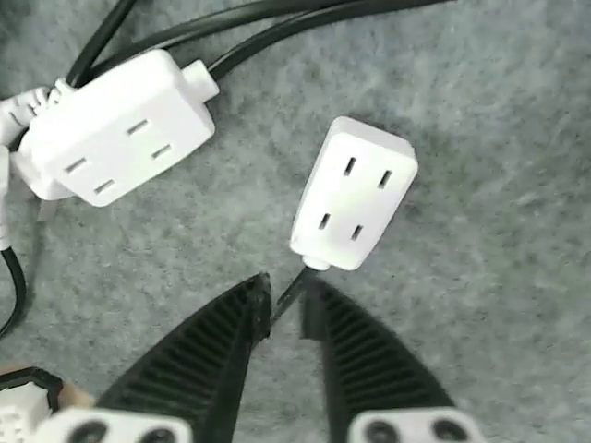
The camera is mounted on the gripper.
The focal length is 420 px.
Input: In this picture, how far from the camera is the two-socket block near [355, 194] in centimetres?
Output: 13.9
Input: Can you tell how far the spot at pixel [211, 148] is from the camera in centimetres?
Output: 15.7
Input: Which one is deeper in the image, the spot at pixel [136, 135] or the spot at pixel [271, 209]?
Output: spot at pixel [271, 209]
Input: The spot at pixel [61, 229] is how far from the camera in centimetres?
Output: 17.1
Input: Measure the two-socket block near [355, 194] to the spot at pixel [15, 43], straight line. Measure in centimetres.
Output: 12.7
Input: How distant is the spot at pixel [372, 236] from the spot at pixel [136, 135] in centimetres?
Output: 8.5
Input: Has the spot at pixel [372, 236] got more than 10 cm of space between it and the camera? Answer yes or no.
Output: Yes.
